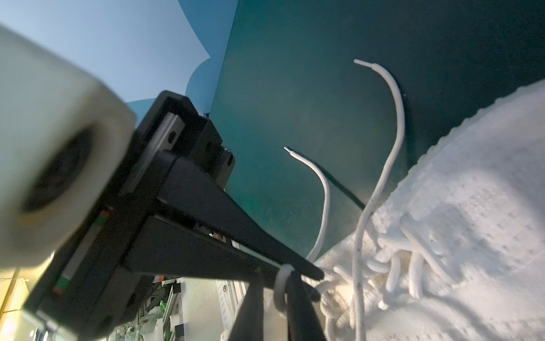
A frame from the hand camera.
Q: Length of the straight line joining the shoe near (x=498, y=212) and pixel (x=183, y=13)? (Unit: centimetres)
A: 60.9
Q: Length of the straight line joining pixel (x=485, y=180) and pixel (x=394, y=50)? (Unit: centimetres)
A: 11.5
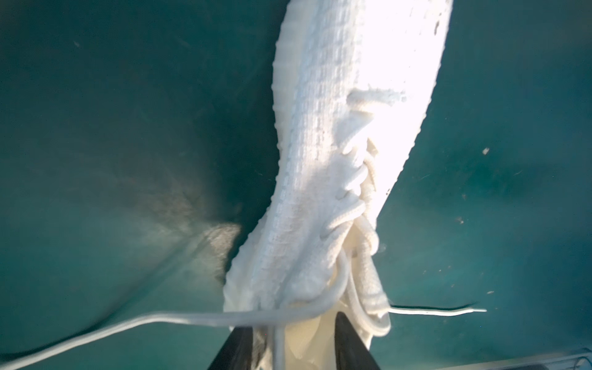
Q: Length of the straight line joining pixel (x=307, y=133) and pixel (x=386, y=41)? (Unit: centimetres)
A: 5.0
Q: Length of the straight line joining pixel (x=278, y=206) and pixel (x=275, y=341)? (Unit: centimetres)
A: 5.2
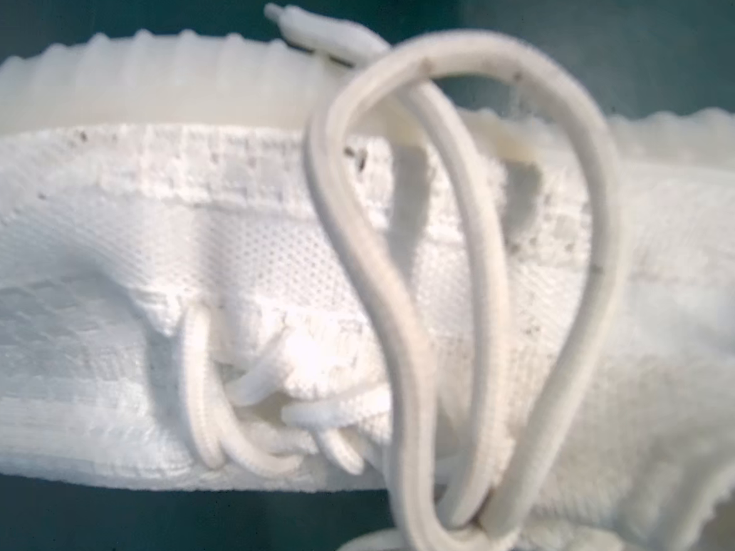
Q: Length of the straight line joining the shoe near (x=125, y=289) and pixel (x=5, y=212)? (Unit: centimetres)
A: 2.3
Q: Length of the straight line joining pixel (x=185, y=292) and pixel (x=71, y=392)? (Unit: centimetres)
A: 3.5
